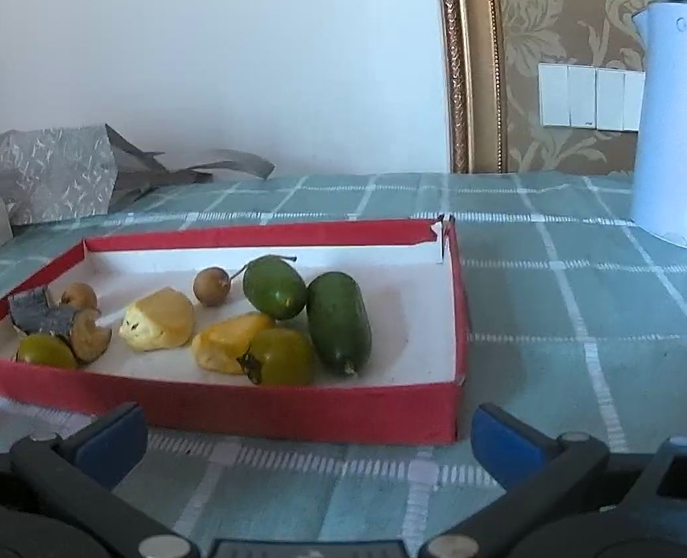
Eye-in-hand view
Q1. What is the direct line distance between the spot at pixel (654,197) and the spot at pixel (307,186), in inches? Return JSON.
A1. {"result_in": 15.8}

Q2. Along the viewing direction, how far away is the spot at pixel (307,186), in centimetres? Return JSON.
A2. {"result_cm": 60.5}

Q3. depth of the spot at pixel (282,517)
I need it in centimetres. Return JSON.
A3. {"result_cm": 17.7}

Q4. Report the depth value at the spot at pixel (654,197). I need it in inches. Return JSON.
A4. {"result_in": 15.7}

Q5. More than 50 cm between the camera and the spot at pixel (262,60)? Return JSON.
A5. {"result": true}

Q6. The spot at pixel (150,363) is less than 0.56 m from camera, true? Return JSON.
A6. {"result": true}

